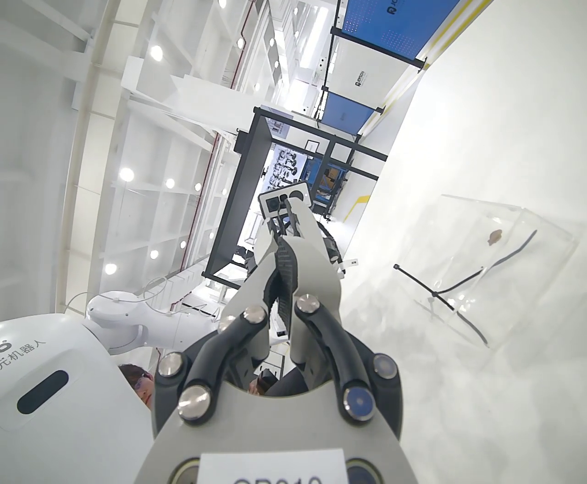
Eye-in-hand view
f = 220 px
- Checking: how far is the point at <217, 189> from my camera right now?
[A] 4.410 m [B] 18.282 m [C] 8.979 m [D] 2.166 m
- A
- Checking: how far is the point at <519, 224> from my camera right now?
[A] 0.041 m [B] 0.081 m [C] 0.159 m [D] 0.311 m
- C
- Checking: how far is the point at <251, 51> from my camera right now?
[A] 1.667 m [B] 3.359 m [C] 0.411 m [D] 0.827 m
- B
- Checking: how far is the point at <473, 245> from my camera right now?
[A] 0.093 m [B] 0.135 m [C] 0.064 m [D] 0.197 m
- D
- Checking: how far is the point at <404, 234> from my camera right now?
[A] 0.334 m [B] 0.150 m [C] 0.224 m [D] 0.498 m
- A
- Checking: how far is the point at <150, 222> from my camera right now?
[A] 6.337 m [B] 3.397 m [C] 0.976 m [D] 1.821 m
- B
